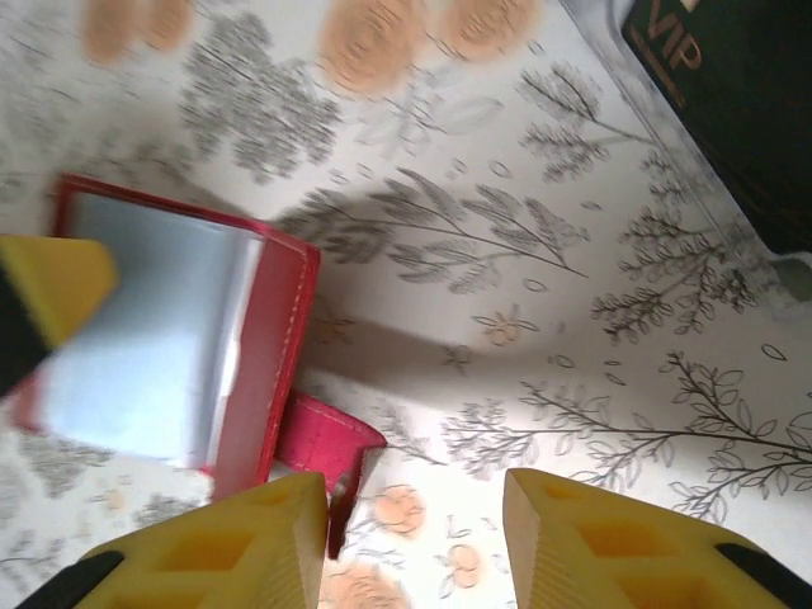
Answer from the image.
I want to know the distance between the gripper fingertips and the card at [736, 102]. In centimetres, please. 10.7 cm
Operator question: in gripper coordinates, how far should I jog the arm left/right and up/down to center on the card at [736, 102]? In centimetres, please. 7.1 cm to the right, 6.6 cm up
